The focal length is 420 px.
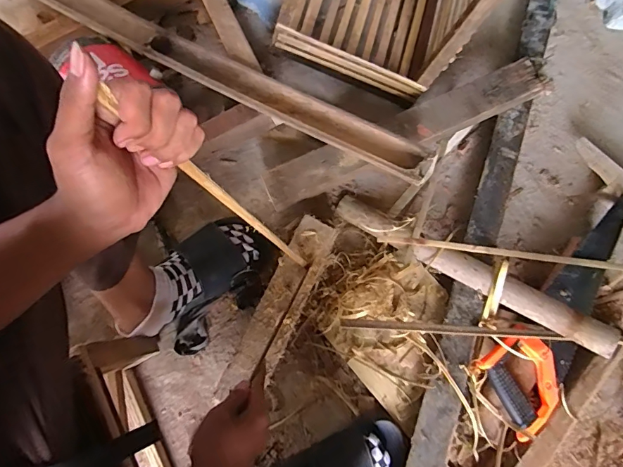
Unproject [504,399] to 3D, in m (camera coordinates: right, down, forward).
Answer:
(0.291, 0.248, 0.641)

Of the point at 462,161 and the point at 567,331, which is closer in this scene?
the point at 567,331

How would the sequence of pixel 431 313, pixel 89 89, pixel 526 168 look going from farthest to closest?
pixel 526 168
pixel 431 313
pixel 89 89

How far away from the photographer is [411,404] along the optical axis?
0.672 metres

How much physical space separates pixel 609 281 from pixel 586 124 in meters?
0.309

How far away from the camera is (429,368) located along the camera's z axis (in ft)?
2.131

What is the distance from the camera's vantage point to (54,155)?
251mm

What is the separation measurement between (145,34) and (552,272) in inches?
31.83

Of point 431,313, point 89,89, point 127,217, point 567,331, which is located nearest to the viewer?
point 89,89

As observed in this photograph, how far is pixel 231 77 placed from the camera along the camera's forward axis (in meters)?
0.701

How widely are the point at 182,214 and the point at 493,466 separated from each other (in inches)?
25.30

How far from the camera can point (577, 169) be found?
77.2 centimetres

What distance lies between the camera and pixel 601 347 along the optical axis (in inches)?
23.30

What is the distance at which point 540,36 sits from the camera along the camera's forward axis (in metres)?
0.776

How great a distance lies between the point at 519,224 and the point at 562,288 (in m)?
0.133

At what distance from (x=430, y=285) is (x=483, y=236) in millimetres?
120

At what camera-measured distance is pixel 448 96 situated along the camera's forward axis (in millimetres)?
705

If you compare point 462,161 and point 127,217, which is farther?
point 462,161

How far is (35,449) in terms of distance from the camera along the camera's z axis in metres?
0.373

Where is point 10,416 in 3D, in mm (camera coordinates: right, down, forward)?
(-245, 148, 370)

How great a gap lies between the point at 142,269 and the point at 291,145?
0.340 metres

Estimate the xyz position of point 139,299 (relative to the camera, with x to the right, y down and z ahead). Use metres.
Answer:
(-0.239, 0.090, 0.611)
